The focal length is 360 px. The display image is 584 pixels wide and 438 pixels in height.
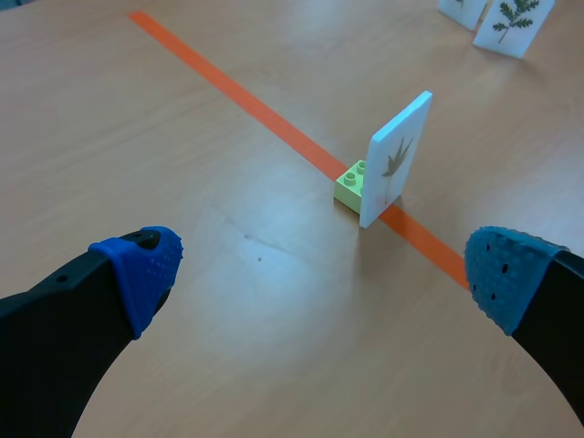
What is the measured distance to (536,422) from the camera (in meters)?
0.205

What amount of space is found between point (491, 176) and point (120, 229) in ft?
0.988

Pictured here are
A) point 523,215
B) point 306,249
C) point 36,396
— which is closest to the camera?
point 36,396

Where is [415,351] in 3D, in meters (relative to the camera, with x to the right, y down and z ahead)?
(0.075, 0.079, 0.223)

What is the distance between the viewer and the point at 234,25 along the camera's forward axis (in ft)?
1.343

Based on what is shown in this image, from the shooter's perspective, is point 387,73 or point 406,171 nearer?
point 406,171

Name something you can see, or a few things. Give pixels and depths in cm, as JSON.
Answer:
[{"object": "green brick", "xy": [351, 185], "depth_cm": 27.1}]

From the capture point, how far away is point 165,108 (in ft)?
1.086

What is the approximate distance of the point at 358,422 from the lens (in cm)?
20.2

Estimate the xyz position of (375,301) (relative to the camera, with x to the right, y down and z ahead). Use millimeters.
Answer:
(54, 51, 240)

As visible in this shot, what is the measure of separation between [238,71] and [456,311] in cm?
29.8

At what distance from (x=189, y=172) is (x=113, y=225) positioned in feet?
0.231

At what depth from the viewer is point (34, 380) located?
63 millimetres

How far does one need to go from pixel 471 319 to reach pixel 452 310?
0.043 feet

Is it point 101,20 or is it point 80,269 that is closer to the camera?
point 80,269

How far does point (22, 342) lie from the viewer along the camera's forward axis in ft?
0.202

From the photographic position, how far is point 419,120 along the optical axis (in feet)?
0.740

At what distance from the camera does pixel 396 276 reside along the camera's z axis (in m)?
0.250
